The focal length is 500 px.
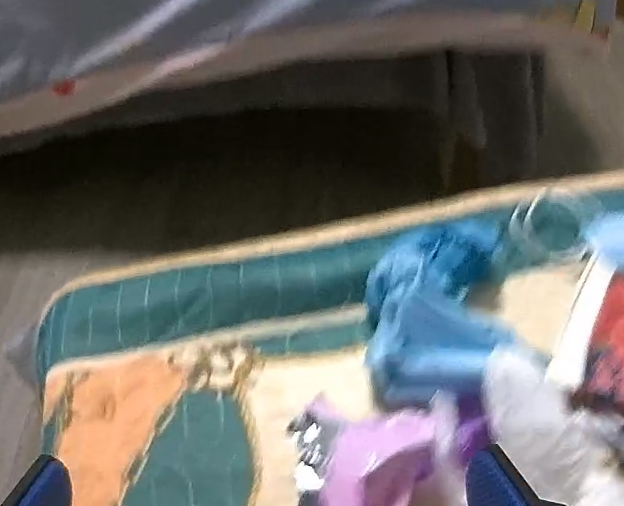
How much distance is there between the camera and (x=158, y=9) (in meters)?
0.443

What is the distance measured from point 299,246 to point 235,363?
0.081 m

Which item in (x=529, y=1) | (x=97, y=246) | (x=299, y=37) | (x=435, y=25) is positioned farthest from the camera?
(x=97, y=246)

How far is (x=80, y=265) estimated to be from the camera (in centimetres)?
63.1

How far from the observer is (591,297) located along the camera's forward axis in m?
0.244

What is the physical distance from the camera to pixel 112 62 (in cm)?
47.6

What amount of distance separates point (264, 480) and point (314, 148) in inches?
23.48

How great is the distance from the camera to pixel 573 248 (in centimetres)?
28.8

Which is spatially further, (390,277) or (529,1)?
(529,1)

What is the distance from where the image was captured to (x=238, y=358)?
255 mm

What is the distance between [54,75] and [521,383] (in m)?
0.557

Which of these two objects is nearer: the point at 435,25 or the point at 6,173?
the point at 435,25

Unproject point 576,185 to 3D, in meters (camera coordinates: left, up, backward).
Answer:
(-0.193, 0.054, -0.323)

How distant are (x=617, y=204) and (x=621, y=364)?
0.146 metres

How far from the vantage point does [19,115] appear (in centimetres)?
53.2

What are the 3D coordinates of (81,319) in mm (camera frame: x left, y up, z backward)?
(139, -38, -274)

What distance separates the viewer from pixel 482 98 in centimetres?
49.2
